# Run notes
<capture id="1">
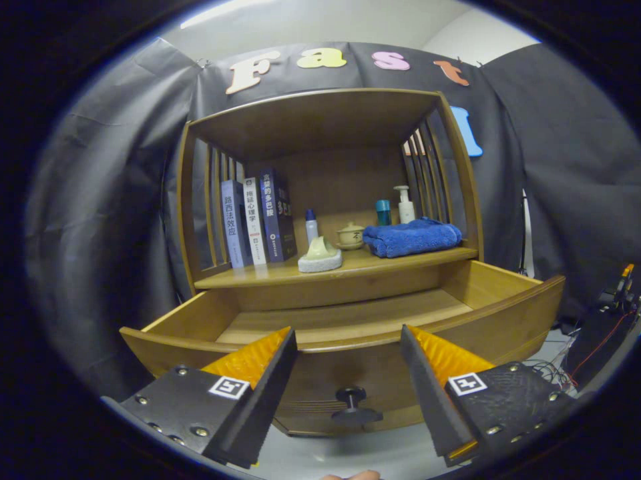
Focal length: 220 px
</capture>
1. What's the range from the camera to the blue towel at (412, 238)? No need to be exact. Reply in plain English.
37cm, roughly.
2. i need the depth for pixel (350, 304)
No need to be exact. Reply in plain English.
Somewhere near 46cm.
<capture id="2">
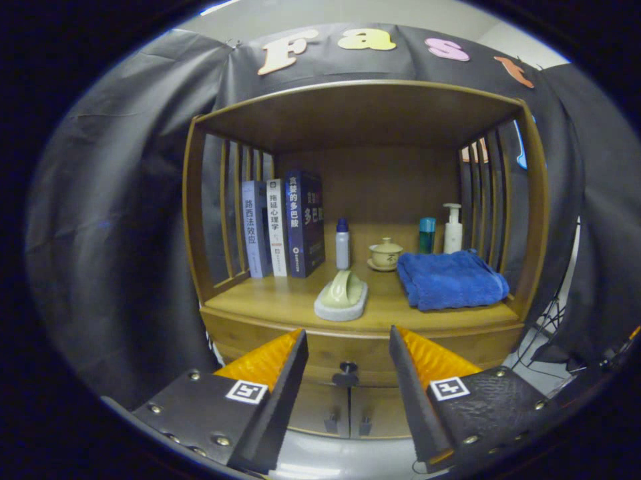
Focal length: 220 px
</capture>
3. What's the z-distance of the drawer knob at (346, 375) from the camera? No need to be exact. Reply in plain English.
Its depth is about 25cm.
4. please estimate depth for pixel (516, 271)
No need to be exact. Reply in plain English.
It's 54cm away.
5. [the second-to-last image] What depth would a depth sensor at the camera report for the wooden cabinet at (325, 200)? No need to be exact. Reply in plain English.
Close to 69cm.
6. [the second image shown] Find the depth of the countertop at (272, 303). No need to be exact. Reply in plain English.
It's roughly 37cm from the lens.
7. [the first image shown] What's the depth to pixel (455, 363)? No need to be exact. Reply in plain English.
8cm.
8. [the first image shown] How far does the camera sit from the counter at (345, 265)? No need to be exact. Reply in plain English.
Approximately 38cm.
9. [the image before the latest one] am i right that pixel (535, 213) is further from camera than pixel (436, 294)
Yes.
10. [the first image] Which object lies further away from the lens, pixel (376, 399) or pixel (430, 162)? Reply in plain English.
Pixel (430, 162) is deeper.
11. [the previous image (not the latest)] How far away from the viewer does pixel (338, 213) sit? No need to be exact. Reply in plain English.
Approximately 69cm.
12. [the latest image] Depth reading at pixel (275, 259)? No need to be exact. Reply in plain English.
Roughly 51cm.
